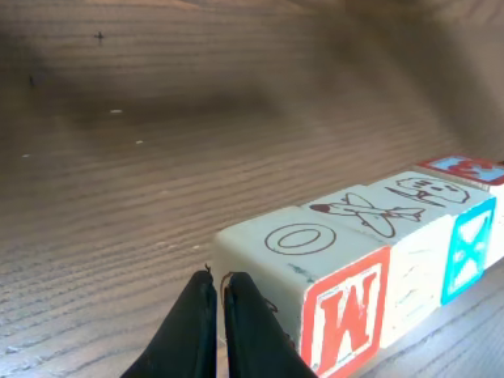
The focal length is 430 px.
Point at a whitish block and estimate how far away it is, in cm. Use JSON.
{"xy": [314, 264], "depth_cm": 9.0}
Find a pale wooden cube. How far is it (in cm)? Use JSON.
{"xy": [367, 208], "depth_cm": 11.6}
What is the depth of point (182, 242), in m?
0.208
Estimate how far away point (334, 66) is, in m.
0.297
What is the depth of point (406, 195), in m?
0.126
